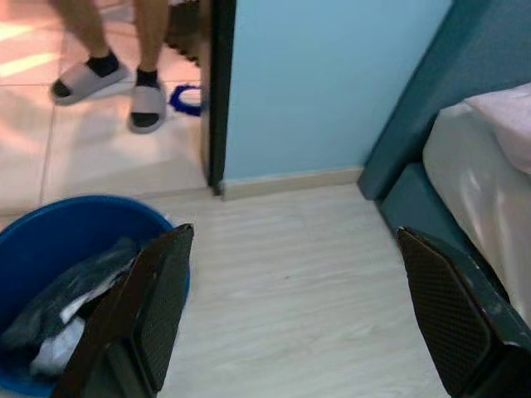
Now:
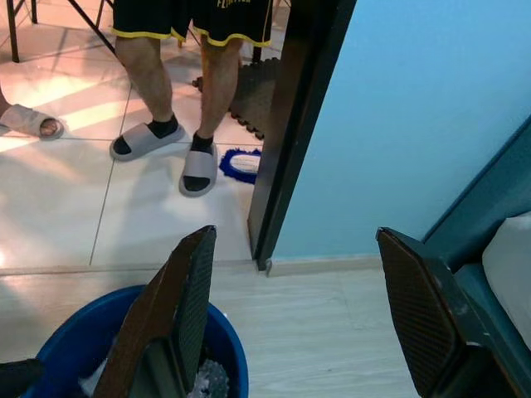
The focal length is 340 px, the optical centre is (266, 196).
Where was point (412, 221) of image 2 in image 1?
[357, 130]
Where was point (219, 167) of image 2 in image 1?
[168, 103]
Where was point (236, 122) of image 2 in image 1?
[184, 58]
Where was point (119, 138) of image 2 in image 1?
[58, 81]
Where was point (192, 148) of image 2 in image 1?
[136, 85]
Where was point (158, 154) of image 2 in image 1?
[103, 95]
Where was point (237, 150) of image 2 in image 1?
[186, 86]
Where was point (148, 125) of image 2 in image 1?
[86, 64]
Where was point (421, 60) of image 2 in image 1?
out of view
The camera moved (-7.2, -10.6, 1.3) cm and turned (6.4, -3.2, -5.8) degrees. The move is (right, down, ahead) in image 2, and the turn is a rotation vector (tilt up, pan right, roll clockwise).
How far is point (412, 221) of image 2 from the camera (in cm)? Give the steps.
Match in image 1: (357, 130)
Lens distortion: small
Corrected for the turn = (357, 130) rotated by (-6.4, 3.2, 5.8) degrees = (381, 178)
Disparity in y = 178 − 221 = -43 px
Pixels from centre = 178 − 196 = -18 px
Depth = (focal length × move down − pixels from centre × move ahead) ÷ disparity = (340 × (-10.6) − (-18) × 1.3) ÷ (-43) = (-3604 − (-23.4)) ÷ (-43) = -3580.6 ÷ (-43) = 83.3 cm
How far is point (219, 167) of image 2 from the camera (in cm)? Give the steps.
Match in image 1: (168, 103)
Lens distortion: small
Corrected for the turn = (168, 103) rotated by (-6.4, 3.2, 5.8) degrees = (198, 136)
Disparity in y = 136 − 167 = -31 px
Pixels from centre = 136 − 196 = -60 px
Depth = (focal length × move down − pixels from centre × move ahead) ÷ disparity = (340 × (-10.6) − (-60) × 1.3) ÷ (-31) = (-3604 − (-78)) ÷ (-31) = -3526 ÷ (-31) = 113.7 cm
